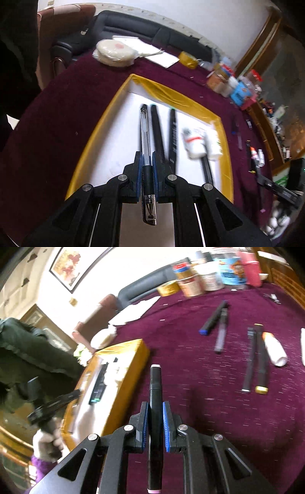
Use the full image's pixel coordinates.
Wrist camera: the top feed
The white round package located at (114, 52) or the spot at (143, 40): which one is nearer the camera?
the white round package located at (114, 52)
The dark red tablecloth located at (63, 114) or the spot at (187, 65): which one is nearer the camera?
the dark red tablecloth located at (63, 114)
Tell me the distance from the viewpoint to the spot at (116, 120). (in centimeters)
around 18.6 centimeters
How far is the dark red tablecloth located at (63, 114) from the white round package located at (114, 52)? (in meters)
around 0.189 meters
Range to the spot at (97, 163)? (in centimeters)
around 13.8 centimeters
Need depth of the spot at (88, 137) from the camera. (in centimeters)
around 15.4 centimeters
